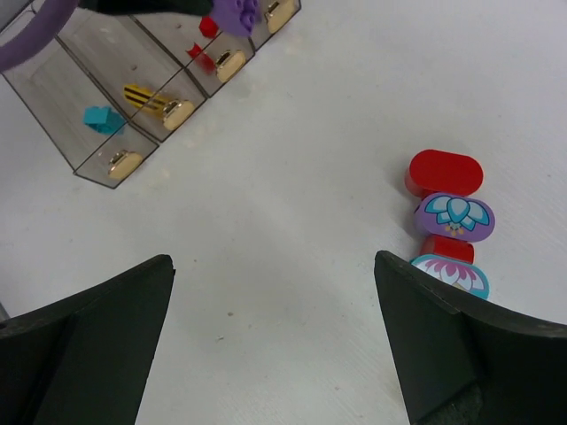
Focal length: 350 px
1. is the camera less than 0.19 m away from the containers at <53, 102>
nope
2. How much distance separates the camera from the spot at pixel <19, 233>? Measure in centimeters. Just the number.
43.5
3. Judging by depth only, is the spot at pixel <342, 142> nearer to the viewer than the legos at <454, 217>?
nope
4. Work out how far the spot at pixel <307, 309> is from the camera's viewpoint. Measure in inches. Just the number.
14.0
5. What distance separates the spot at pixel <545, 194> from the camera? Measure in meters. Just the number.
0.335
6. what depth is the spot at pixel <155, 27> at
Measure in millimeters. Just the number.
451
